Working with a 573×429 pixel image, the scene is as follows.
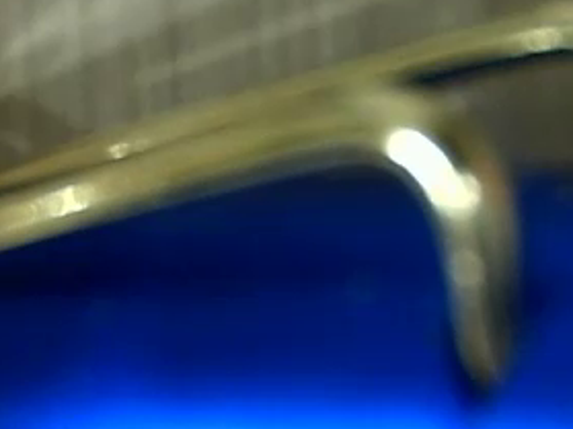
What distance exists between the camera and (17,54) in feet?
0.193

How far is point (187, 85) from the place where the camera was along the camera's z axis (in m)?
0.050

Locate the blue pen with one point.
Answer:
(352, 405)

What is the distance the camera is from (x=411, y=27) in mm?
43

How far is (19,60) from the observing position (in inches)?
2.31

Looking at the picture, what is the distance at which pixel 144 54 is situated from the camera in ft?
0.171
